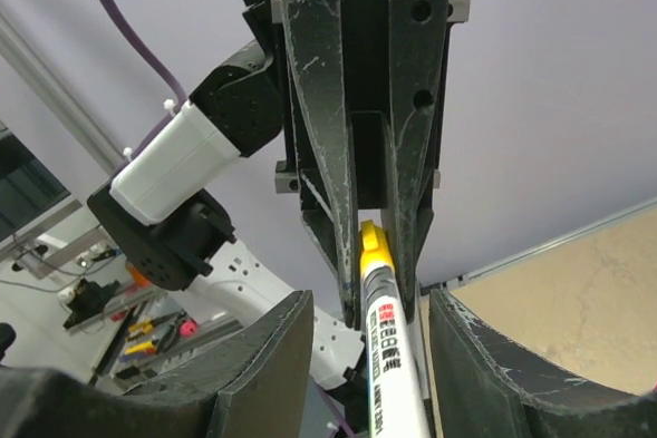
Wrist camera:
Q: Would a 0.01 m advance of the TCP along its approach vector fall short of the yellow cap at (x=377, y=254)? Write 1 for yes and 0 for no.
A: 1
